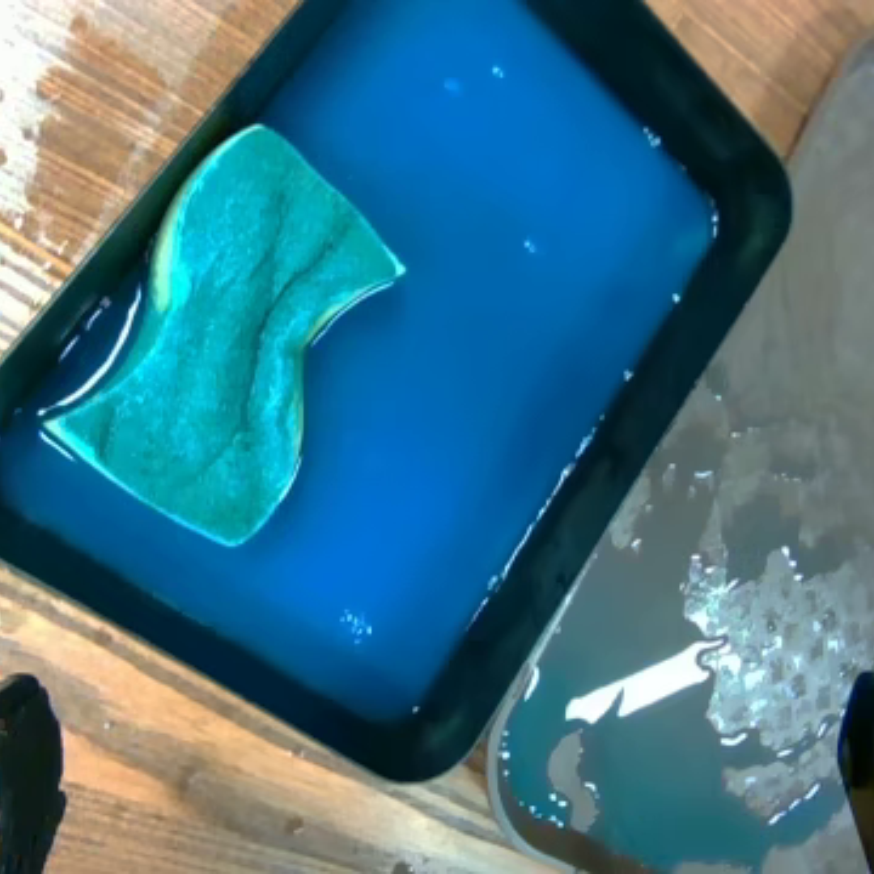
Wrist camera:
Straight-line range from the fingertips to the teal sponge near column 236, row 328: 164mm.
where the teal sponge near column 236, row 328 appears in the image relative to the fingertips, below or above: Above.
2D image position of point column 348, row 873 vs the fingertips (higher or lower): Lower.
